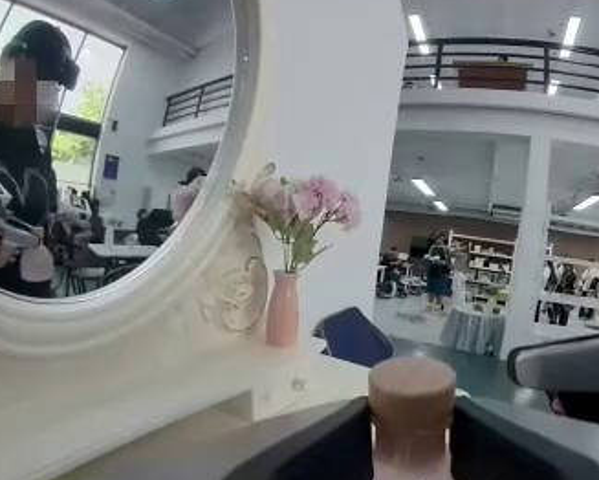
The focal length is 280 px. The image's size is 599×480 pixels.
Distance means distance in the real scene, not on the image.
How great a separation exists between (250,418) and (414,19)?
602.5 cm

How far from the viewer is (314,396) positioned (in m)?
0.483

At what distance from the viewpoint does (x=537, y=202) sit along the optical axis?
1976 mm

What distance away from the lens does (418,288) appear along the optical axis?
4.653 meters

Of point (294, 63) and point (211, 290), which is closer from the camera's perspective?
point (211, 290)

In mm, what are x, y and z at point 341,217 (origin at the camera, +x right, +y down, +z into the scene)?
(66, -38, 448)

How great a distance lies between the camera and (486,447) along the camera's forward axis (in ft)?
0.180

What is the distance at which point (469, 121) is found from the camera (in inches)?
97.41

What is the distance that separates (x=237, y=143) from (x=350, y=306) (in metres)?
0.701

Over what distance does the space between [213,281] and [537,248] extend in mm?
2769

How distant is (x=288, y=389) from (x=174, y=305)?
0.729 ft

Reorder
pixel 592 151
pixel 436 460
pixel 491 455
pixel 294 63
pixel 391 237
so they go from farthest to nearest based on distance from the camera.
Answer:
pixel 391 237
pixel 592 151
pixel 294 63
pixel 436 460
pixel 491 455

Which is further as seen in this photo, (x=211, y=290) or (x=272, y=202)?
(x=211, y=290)

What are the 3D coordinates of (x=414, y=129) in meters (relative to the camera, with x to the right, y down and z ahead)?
(1.238, -1.308, 2.884)

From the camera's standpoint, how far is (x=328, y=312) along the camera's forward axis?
84.7 cm

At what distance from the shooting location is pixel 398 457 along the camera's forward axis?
8.1 centimetres

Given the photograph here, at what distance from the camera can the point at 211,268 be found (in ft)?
1.515

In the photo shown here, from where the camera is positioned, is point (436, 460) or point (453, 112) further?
point (453, 112)

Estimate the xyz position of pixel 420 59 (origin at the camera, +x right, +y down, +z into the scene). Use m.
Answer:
(1.395, -2.430, 3.084)

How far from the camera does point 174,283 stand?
1.332 ft

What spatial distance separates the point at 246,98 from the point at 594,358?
0.552 m

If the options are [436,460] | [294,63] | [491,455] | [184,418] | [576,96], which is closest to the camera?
[491,455]

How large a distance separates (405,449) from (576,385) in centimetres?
11.4
